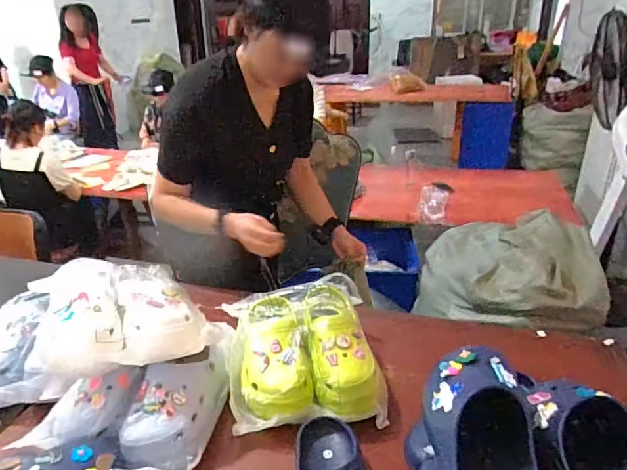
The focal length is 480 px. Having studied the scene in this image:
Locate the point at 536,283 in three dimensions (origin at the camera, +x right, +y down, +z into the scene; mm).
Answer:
(663, 146, 1487)

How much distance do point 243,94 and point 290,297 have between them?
20.54 inches

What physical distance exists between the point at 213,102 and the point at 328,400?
28.11 inches

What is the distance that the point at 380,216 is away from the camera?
7.784ft

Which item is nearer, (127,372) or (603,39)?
(127,372)

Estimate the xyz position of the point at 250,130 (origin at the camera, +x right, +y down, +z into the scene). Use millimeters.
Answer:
(-155, -255, 1172)

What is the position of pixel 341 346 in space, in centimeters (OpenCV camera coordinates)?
(4.4, 18.2, 78.7)

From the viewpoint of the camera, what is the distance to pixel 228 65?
3.548 feet

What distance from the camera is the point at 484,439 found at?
1.660ft

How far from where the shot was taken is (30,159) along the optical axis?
7.484ft

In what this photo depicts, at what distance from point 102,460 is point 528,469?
0.513m

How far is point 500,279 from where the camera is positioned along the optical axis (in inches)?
60.94

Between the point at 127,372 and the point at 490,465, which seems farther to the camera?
the point at 127,372

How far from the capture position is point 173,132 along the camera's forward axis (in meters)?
1.098

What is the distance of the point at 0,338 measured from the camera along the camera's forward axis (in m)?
0.818

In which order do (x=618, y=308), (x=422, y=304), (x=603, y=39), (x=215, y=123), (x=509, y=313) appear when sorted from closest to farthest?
(x=215, y=123), (x=509, y=313), (x=422, y=304), (x=603, y=39), (x=618, y=308)

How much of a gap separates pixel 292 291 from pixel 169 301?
0.759ft

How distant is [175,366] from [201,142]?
1.908ft

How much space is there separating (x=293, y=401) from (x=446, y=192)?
5.588 feet

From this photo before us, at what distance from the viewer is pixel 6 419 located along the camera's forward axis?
776 mm

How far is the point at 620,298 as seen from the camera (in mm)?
2248

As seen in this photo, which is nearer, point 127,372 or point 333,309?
point 127,372

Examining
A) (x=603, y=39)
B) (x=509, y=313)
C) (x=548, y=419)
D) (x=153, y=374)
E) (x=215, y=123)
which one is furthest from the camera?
(x=603, y=39)
